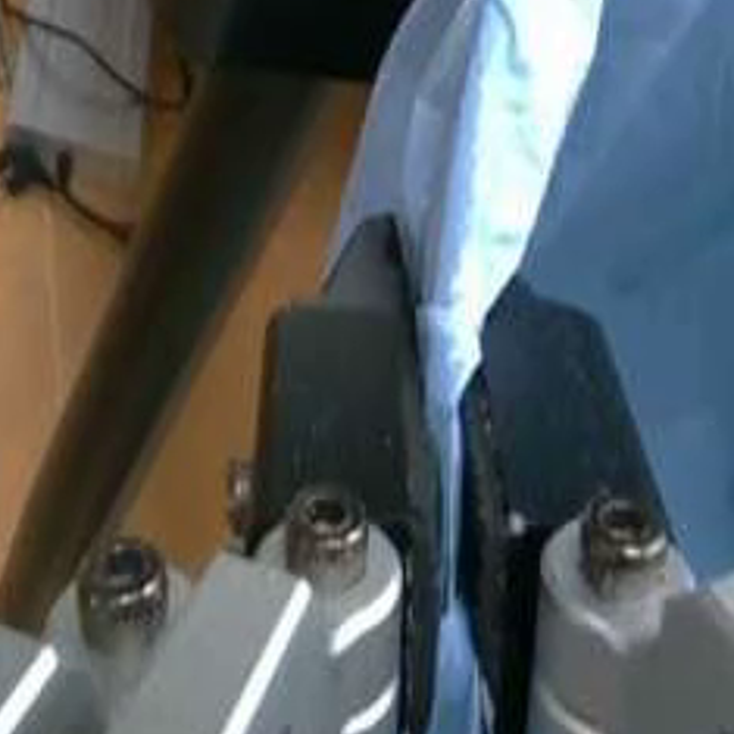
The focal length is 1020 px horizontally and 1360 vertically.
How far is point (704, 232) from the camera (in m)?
0.204
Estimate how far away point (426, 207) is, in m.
0.118
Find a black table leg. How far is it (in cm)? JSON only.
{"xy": [198, 235], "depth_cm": 38.9}
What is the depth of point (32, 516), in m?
0.512
